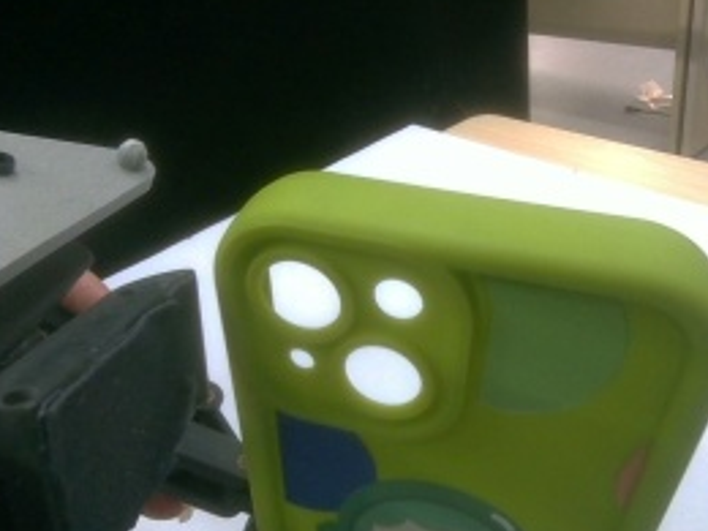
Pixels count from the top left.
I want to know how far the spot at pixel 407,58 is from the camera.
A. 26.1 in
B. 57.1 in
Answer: B
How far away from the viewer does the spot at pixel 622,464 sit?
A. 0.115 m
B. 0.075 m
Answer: B
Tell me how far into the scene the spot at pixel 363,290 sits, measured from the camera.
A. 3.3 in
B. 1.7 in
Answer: A
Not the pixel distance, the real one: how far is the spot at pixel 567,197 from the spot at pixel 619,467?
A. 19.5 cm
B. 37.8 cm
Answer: B
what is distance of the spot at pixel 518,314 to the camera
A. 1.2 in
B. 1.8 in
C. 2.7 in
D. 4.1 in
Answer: C
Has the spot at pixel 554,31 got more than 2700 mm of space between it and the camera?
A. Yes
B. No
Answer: B
